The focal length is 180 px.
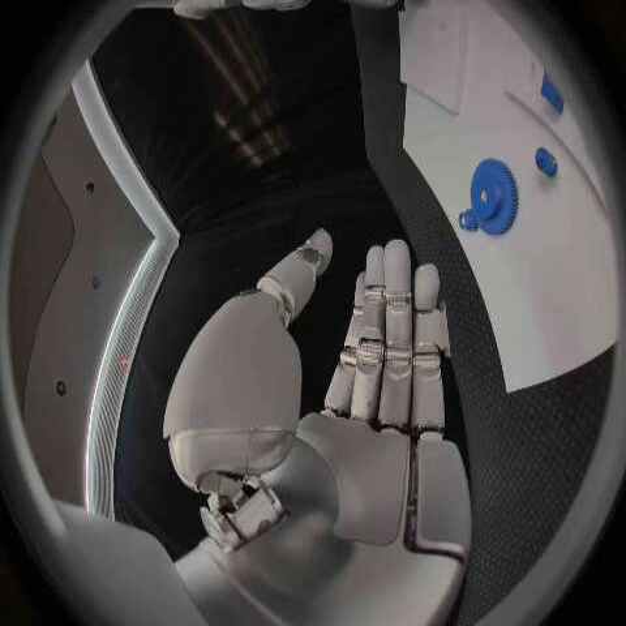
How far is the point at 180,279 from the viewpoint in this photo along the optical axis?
3.489 feet

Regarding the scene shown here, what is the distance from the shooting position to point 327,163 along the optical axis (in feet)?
3.614

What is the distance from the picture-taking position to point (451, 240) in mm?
199

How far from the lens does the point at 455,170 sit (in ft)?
0.476

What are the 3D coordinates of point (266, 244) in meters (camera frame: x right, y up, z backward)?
(-0.284, 0.323, -0.982)

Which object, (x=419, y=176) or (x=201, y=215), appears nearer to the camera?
(x=419, y=176)

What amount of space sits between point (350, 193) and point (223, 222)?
92.6cm

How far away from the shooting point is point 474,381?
188 mm

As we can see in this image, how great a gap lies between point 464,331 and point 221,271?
3.708ft

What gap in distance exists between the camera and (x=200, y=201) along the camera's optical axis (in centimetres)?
112.1

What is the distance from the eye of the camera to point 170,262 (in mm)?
1171

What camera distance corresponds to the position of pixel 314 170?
44.46 inches

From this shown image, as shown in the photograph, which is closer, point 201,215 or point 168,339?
point 168,339

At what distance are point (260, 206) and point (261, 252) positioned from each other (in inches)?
15.15

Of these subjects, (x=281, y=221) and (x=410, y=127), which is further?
(x=281, y=221)

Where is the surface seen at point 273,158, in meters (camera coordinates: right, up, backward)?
(-0.292, 0.853, -1.028)

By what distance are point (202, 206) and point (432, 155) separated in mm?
1533

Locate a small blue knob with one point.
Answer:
(548, 162)
